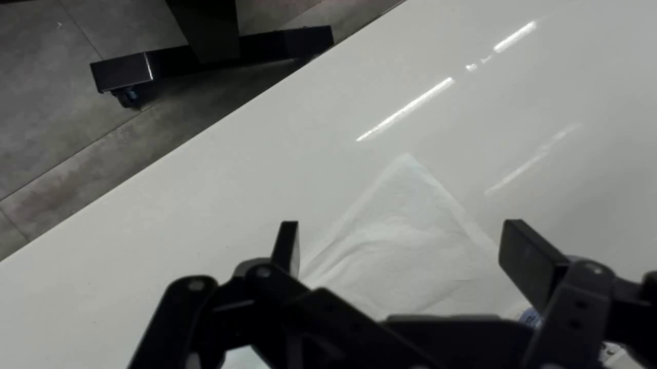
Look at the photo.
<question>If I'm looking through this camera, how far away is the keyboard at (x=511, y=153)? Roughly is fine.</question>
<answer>No keyboard in this image.</answer>
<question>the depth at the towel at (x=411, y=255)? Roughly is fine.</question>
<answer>35cm.</answer>
